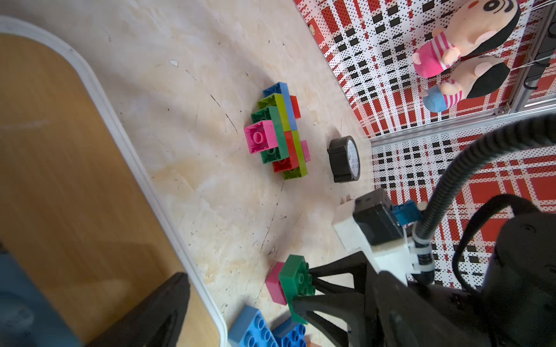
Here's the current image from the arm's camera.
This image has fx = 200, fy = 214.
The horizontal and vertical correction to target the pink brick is 1 cm to the left and 13 cm down.
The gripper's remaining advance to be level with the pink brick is 9 cm.
